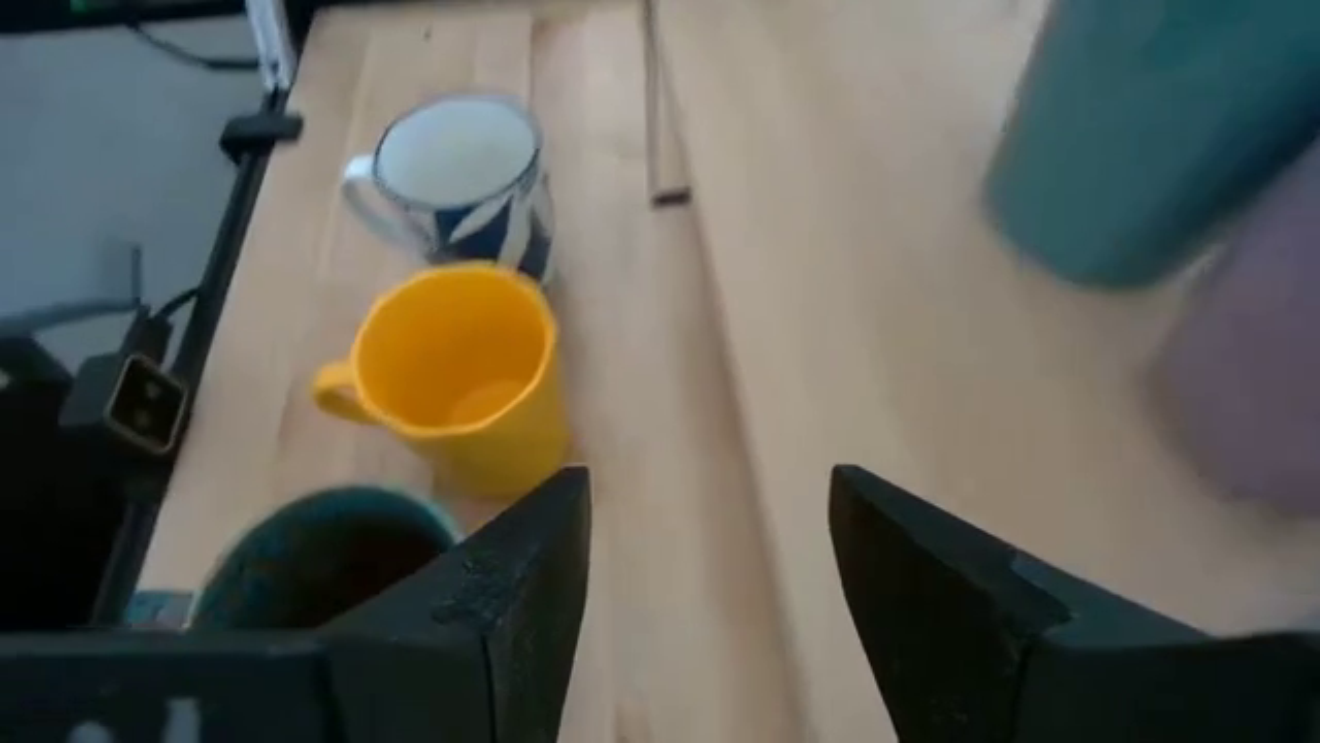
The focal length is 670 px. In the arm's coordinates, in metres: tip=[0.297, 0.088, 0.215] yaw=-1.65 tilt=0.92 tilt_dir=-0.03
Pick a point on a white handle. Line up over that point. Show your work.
White handle: pixel (415, 236)
Going straight down, the gripper lands at: (709, 685)
Gap right in the picture ≈ -0.146 m
Gap up in the picture ≈ 0.204 m
Picture right, in the arm's axes = (cos(yaw), sin(yaw)) = (cos(-1.65), sin(-1.65)) = (-0.079, -0.997)
Picture up, in the arm's axes = (-sin(yaw), cos(yaw)) = (0.997, -0.079)
Move = gap right × picture right + gap up × picture up = -0.146 × (-0.079, -0.997) + 0.204 × (0.997, -0.079) = (0.215, 0.129) m
New position = tip + move = (0.297, 0.088) + (0.215, 0.129) = (0.512, 0.217) m
Distance to move = √(0.215² + 0.129²) = 0.251 m
Lined up before the move (within 0.02 m)? 0.251 ≥ 0.02, so no
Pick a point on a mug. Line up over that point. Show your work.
Mug: pixel (456, 172)
Going straight down, the gripper lands at: (709, 685)
Gap right in the picture ≈ -0.126 m
Gap up in the picture ≈ 0.240 m
Picture right, in the arm's axes = (cos(yaw), sin(yaw)) = (cos(-1.65), sin(-1.65)) = (-0.079, -0.997)
Picture up, in the arm's axes = (-sin(yaw), cos(yaw)) = (0.997, -0.079)
Move = gap right × picture right + gap up × picture up = -0.126 × (-0.079, -0.997) + 0.240 × (0.997, -0.079) = (0.249, 0.107) m
New position = tip + move = (0.297, 0.088) + (0.249, 0.107) = (0.546, 0.195) m
Distance to move = √(0.249² + 0.107²) = 0.271 m
Lined up before the move (within 0.02 m)? 0.271 ≥ 0.02, so no
